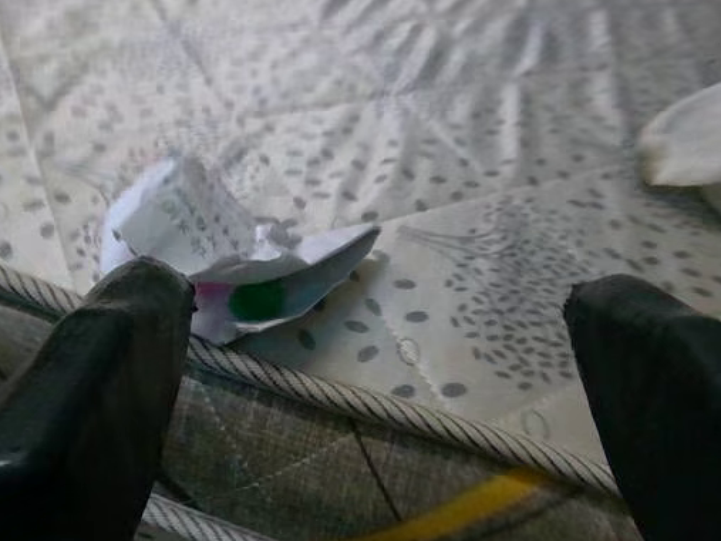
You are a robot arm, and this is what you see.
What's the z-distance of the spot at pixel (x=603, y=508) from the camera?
182 mm.
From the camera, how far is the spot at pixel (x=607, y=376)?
90 mm.
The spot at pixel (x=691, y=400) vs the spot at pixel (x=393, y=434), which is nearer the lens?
The spot at pixel (x=691, y=400).
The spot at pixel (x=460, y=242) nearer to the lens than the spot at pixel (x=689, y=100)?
Yes.
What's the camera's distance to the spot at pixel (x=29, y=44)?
335 mm.
